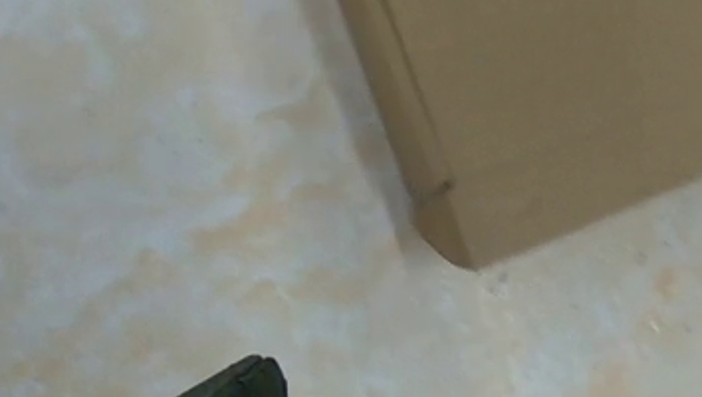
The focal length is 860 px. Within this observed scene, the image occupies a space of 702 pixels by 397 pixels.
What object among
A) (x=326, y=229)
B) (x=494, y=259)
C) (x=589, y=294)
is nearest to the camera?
(x=494, y=259)

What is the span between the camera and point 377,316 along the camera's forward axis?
0.299 metres

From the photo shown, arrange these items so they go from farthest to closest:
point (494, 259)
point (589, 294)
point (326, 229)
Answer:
point (589, 294)
point (326, 229)
point (494, 259)

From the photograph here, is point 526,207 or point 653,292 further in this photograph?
point 653,292

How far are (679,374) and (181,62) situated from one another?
21.9 cm

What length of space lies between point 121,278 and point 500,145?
0.125 m

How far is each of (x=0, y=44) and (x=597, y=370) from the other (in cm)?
22.7

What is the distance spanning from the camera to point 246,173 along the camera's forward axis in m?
0.293

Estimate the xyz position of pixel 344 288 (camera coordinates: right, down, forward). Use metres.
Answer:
(-0.002, 0.031, 0.297)

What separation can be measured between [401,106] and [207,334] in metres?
0.096

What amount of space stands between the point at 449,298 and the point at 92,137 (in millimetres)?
126

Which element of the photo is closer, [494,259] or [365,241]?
[494,259]

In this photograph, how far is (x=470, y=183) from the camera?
0.906 feet

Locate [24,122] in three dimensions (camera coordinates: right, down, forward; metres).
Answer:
(-0.094, -0.022, 0.279)

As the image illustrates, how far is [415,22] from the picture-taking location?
27.7 cm

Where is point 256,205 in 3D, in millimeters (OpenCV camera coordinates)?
(-29, 3, 293)

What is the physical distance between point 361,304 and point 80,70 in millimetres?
113

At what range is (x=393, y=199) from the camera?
30.4 cm

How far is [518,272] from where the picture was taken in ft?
1.027

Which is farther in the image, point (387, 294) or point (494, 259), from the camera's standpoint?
point (387, 294)

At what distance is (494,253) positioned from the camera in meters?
0.276

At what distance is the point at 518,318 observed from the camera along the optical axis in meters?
0.312

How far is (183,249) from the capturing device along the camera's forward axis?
0.287 metres
